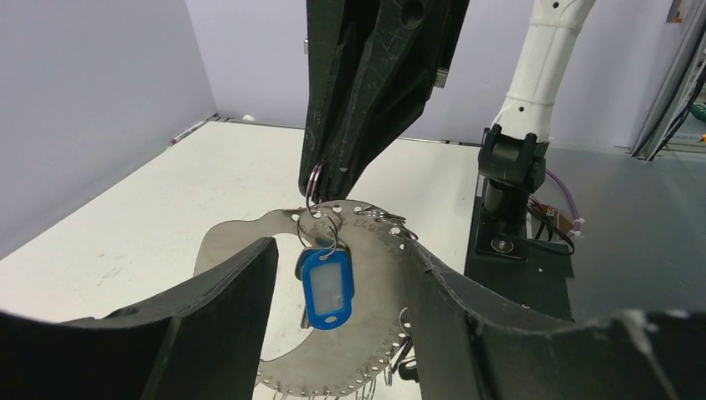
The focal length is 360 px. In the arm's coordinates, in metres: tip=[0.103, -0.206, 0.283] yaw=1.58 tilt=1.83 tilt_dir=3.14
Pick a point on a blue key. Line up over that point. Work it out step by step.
Blue key: at (328, 287)
Spot straight below the gripper: (339, 257)
Error right in the image ≈ -0.005 m
Error up in the image ≈ -0.006 m
Image right, in the arm's axes = (cos(yaw), sin(yaw)) = (cos(1.58), sin(1.58)) = (-0.009, 1.000)
Image up, in the arm's axes = (-sin(yaw), cos(yaw)) = (-1.000, -0.009)
Move = error right * image right + error up * image up = -0.005 * (-0.009, 1.000) + (-0.006) * (-1.000, -0.009) = (0.006, -0.005) m
Target = tip + move = (0.103, -0.206) + (0.006, -0.005) = (0.109, -0.211) m
Distance to move = sqrt(0.006^2 + (-0.005)^2) = 0.008 m
Lined up to begin with (within 0.02 m)? 0.008 < 0.02, so yes
